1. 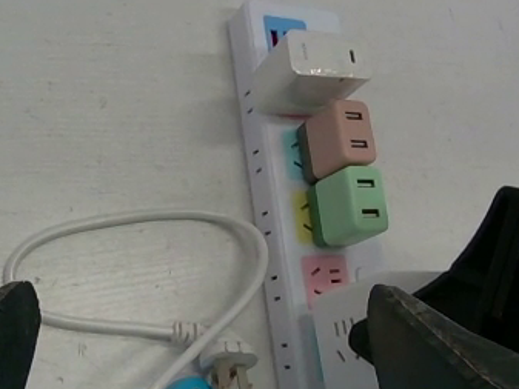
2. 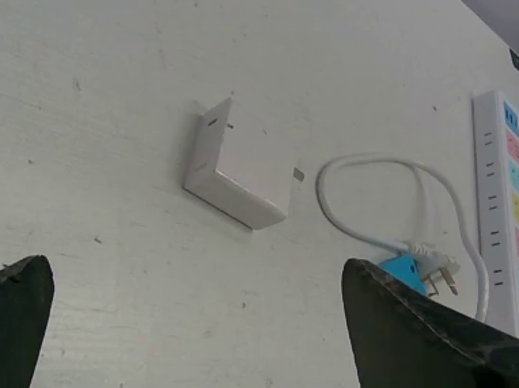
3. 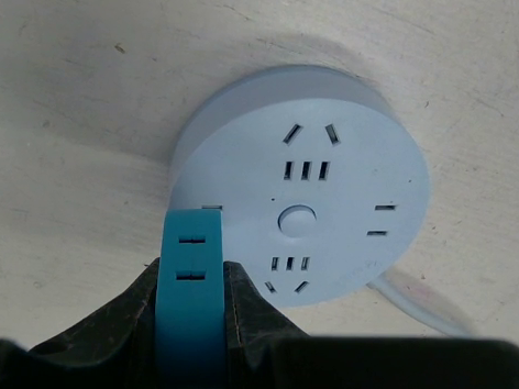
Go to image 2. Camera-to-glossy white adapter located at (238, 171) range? 0.290 m
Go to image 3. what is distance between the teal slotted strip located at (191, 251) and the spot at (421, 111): 0.117 m
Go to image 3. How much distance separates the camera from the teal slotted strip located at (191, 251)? 0.112 m
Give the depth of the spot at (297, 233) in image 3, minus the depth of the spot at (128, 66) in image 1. -0.221 m
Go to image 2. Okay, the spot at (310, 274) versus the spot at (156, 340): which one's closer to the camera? the spot at (156, 340)
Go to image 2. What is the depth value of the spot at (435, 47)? 0.621 m
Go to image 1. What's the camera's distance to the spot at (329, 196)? 0.364 m
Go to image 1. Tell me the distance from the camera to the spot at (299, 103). 0.380 m
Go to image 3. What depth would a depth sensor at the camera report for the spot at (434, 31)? 0.163 m
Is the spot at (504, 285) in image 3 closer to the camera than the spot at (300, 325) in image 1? yes
